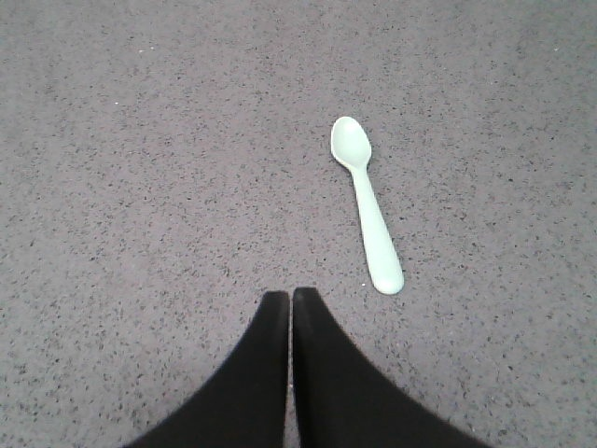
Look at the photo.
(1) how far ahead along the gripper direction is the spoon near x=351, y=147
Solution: 27.5 cm along the approach axis.
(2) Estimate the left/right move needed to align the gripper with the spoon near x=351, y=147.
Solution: Something like 5.8 cm right.
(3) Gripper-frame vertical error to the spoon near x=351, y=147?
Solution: It's 2.6 cm down.
